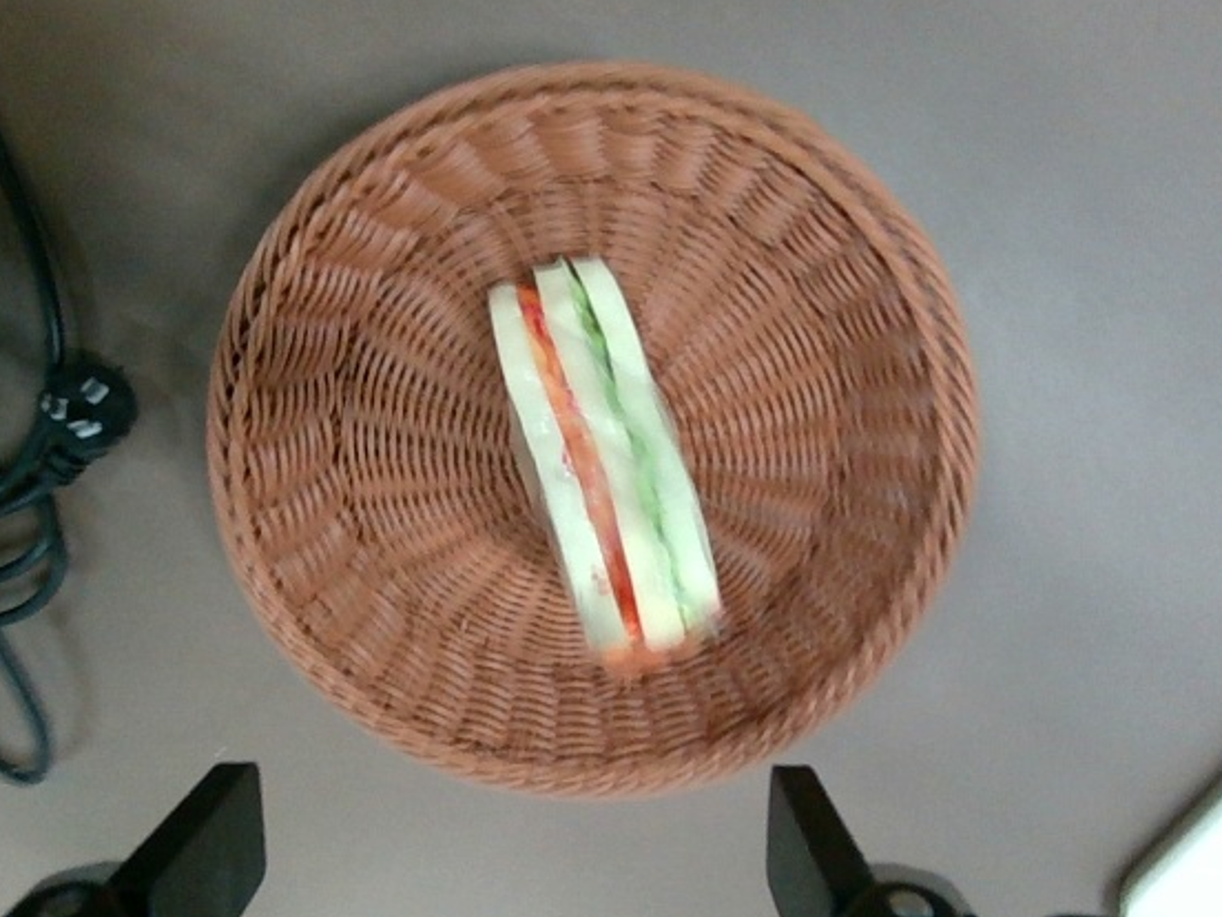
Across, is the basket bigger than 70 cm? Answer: No.
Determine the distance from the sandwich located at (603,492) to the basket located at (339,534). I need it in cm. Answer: Around 14.3 cm.
